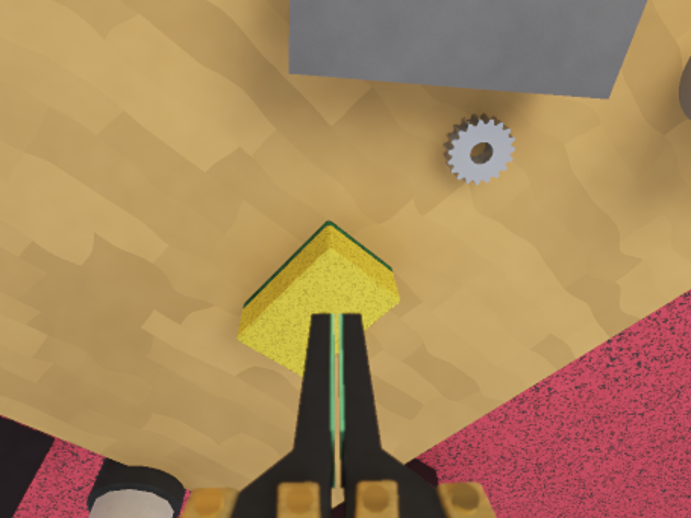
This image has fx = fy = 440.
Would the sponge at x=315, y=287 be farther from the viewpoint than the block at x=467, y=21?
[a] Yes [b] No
[a] Yes

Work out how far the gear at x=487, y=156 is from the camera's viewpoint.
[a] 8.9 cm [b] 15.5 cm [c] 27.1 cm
[c] 27.1 cm

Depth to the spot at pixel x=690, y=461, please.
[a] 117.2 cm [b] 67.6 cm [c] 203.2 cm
[c] 203.2 cm

